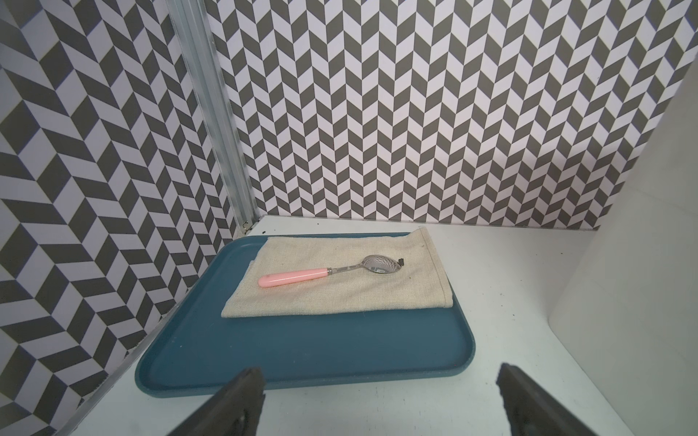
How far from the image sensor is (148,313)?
12.50 inches

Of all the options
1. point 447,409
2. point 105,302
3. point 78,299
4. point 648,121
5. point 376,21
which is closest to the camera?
point 447,409

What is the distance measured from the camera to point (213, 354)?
24.2 cm

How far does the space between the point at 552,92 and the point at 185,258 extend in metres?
0.627

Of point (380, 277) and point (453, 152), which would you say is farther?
point (453, 152)

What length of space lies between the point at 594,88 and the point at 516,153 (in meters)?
0.133

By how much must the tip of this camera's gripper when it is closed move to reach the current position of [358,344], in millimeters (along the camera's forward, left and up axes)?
(156, 10, -58)

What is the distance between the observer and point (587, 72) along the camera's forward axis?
1.236 feet

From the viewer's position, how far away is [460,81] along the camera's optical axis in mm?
392

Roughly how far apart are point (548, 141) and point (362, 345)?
1.472 feet

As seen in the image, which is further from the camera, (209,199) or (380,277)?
(209,199)

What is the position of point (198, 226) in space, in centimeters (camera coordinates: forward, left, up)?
(39.7, 27.8, 0.7)

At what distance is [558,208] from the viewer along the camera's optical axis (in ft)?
1.603

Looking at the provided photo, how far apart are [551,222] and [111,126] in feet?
2.311

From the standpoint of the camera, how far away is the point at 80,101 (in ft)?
0.792

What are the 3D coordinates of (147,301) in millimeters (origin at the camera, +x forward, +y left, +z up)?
(316, 287, -85)

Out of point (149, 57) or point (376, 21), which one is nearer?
point (149, 57)

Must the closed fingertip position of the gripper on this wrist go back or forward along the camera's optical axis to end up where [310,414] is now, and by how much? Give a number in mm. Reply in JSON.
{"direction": "forward", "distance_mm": 105}

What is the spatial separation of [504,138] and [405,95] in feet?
0.615

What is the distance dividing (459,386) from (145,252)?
1.292ft

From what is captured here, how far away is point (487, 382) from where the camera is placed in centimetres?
22.5

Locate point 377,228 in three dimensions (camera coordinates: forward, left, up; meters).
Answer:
(0.454, -0.019, 0.005)

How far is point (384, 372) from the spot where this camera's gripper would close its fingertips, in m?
0.150

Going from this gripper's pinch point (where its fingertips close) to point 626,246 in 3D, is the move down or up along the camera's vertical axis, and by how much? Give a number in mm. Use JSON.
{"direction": "up", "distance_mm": 41}

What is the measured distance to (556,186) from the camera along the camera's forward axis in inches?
18.39

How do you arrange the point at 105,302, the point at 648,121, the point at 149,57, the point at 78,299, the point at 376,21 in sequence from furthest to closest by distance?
the point at 648,121 → the point at 376,21 → the point at 149,57 → the point at 105,302 → the point at 78,299

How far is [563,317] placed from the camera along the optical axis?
0.835 feet
